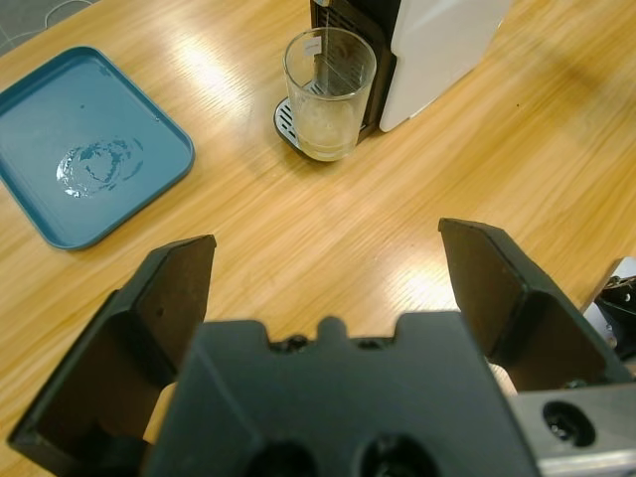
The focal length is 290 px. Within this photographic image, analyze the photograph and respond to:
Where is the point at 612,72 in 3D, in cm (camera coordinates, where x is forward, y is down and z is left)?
(38.7, -25.5, -39.6)

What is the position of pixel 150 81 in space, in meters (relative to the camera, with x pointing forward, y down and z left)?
(0.348, -0.209, 0.207)

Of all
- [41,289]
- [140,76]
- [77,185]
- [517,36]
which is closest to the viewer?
[41,289]

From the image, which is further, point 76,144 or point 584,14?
point 584,14

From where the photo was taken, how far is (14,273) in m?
0.278

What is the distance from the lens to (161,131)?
0.327 metres

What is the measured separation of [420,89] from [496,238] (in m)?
0.284

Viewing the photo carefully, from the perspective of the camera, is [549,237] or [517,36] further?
[517,36]

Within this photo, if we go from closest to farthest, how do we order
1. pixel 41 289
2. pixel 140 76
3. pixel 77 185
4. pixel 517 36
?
pixel 41 289 < pixel 77 185 < pixel 140 76 < pixel 517 36

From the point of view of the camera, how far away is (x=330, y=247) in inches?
11.76

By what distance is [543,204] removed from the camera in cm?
32.3

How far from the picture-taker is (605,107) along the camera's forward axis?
0.368 m

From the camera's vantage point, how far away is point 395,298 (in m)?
0.287

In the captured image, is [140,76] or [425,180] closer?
[425,180]

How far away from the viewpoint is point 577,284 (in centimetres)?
29.9

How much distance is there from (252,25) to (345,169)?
9.49 inches

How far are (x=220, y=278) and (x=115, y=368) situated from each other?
0.725ft

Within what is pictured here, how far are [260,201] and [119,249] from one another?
5.72 inches

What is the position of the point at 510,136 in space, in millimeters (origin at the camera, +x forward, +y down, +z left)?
(347, -143, -219)

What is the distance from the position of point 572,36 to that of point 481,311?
1.798 ft

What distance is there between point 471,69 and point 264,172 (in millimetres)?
289

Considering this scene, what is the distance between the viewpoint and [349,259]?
29.6 centimetres

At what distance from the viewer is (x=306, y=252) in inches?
11.67
